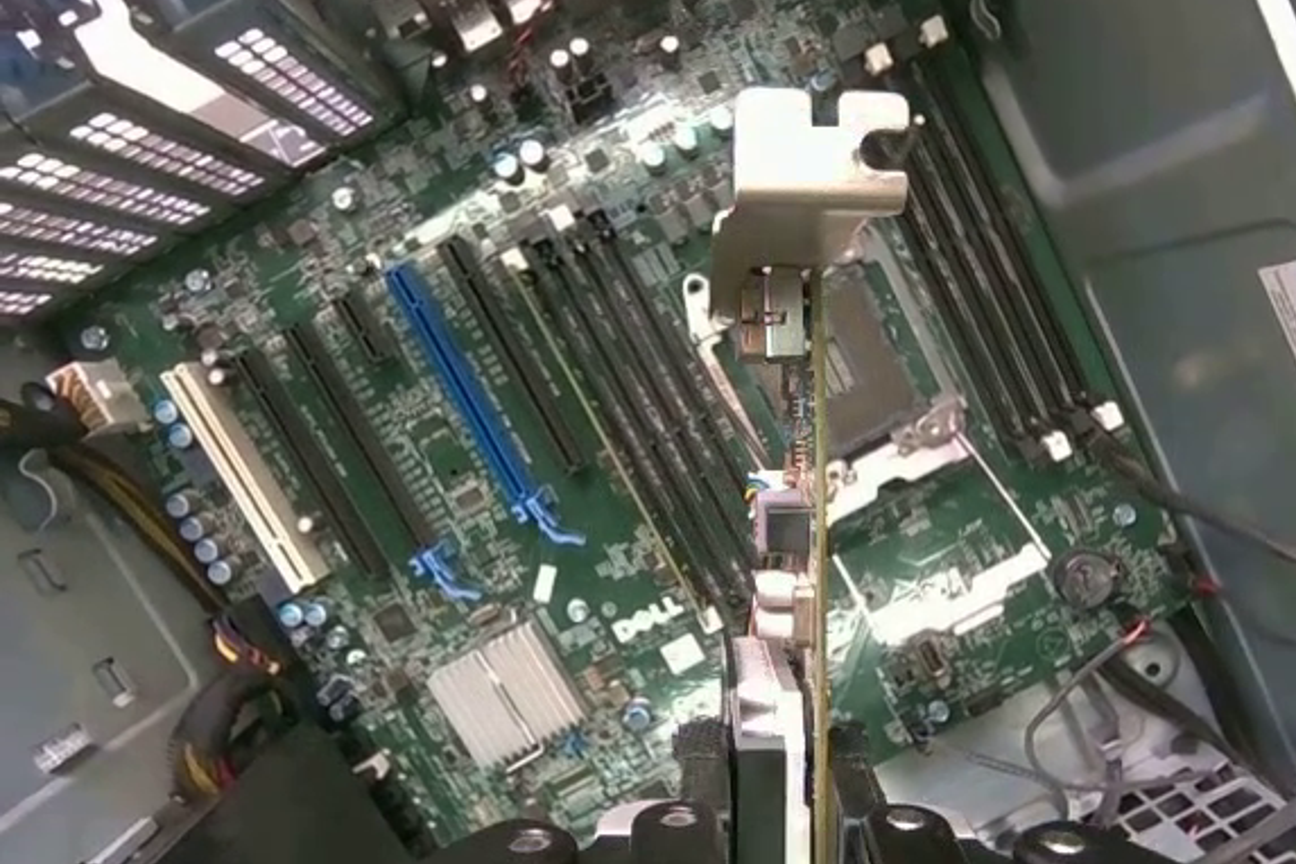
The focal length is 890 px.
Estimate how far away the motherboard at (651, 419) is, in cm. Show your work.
Actual size ≈ 30.7 cm
Endpoints: (286, 630), (1029, 203)
Size in pixels = √((1029 − 286)² + (630 − 203)²) = 857 px
Depth = focal length × actual size ÷ size in pixels = 890 × 30.7 ÷ 857 = 31.9 cm
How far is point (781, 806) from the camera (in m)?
0.125
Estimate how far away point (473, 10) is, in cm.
28.2
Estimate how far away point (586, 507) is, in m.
0.322
